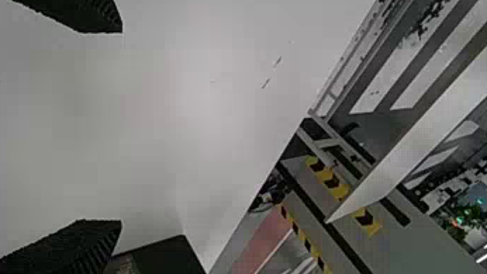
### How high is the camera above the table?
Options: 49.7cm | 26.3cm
26.3cm

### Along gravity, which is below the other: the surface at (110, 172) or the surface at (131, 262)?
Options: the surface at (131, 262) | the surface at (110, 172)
the surface at (110, 172)

